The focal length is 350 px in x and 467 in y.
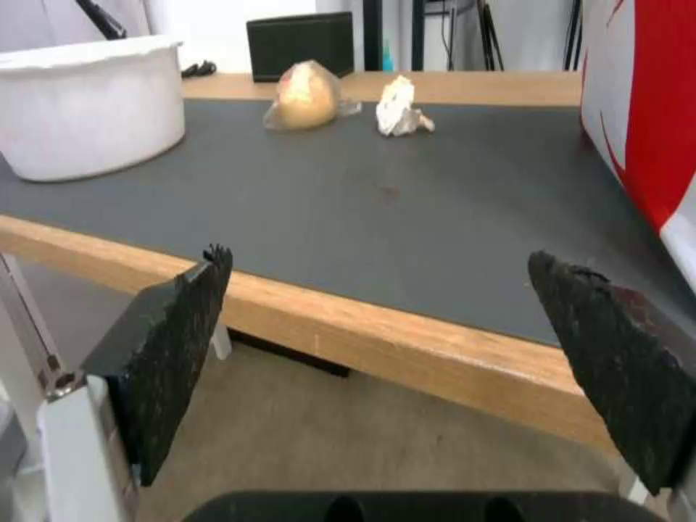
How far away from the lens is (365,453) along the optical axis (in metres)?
1.044

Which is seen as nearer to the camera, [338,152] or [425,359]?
[425,359]

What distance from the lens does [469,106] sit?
0.500m

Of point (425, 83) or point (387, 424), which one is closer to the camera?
point (425, 83)

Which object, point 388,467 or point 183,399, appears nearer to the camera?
point 183,399

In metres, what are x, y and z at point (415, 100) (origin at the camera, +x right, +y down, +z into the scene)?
(0.109, -0.190, 0.558)

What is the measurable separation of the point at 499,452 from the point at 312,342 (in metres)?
1.000

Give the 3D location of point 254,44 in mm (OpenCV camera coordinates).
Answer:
(-200, -352, 766)

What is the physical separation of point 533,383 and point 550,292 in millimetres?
65

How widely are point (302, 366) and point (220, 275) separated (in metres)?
1.219

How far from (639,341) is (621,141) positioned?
0.184 m

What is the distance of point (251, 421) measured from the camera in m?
1.151

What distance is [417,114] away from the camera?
16.09 inches

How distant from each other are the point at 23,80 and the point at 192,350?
0.370 metres

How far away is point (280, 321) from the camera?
0.216m

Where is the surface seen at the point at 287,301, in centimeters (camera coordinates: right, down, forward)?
(-3.6, 1.9, 21.6)

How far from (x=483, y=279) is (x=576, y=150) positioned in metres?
0.223

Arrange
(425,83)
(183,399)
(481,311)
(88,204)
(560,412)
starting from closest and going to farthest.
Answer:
(183,399) → (560,412) → (481,311) → (88,204) → (425,83)

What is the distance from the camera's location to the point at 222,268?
11.7cm

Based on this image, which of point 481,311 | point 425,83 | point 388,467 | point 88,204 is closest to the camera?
point 481,311

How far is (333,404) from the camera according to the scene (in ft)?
3.845

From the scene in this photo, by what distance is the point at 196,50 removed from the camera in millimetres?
999

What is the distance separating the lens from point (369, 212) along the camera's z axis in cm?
28.9
